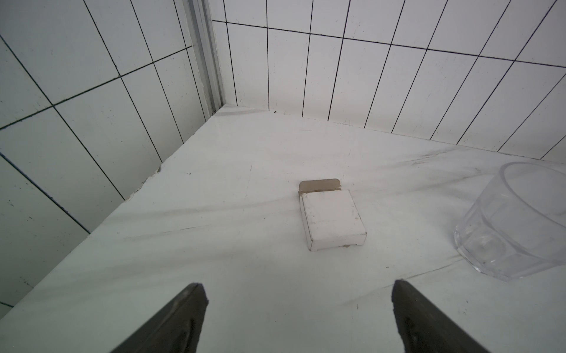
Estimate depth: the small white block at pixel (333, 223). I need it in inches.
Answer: Relative to the camera, the small white block at pixel (333, 223) sits at a depth of 8.2 inches.
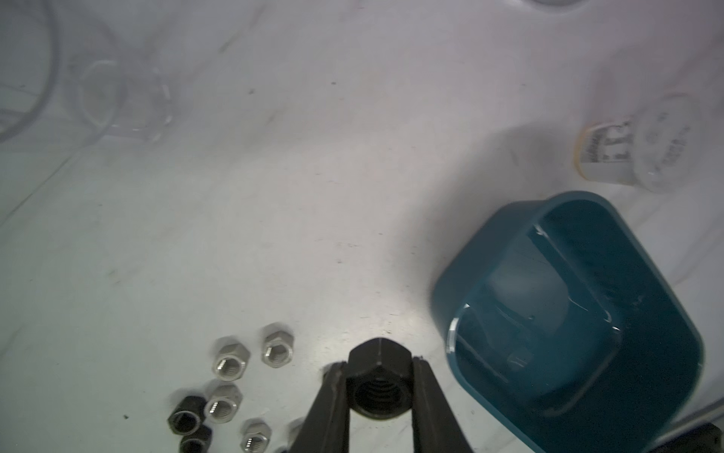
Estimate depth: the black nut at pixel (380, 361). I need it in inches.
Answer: Relative to the camera, the black nut at pixel (380, 361) sits at a depth of 3.2 inches.
